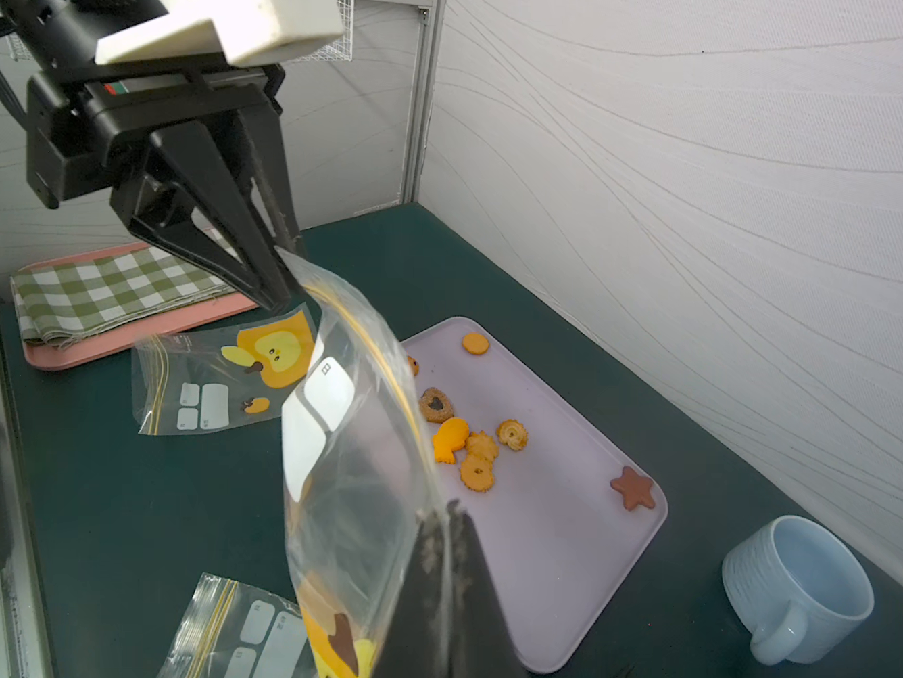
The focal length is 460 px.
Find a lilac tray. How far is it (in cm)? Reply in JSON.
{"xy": [562, 538], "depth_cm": 50.5}
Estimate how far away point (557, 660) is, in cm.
41.5
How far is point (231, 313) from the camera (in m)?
0.66
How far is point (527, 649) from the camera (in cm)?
41.7
